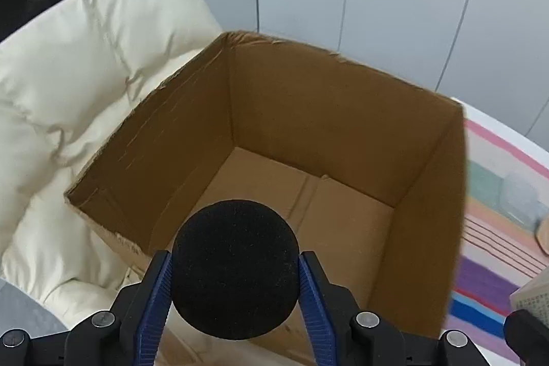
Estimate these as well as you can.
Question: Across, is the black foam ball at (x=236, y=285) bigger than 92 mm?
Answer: No

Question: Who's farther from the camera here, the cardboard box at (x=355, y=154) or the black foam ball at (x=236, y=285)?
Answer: cardboard box

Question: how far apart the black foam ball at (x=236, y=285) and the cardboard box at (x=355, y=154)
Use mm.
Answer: 348

